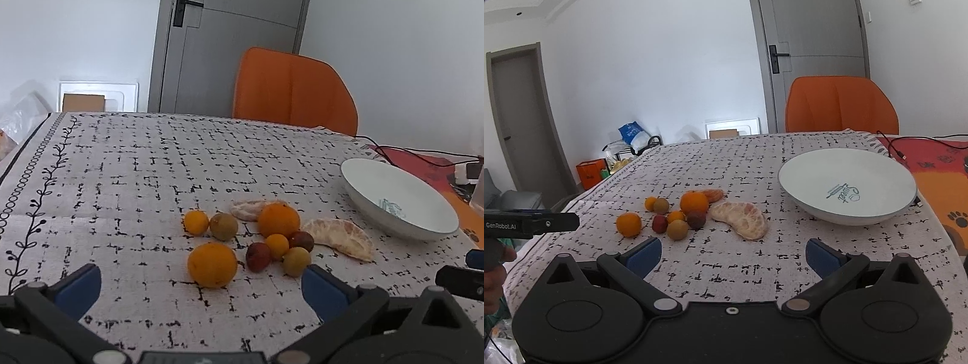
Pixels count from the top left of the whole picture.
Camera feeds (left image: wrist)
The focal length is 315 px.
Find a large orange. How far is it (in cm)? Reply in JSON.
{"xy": [212, 264], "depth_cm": 23.6}
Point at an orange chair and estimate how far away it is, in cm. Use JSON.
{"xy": [294, 92], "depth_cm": 94.4}
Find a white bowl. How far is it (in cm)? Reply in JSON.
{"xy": [398, 198], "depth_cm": 43.5}
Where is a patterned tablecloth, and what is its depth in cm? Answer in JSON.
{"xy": [129, 181], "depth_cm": 36.1}
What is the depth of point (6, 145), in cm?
152.0
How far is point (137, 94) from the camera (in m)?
1.713
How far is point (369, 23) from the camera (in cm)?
115.4
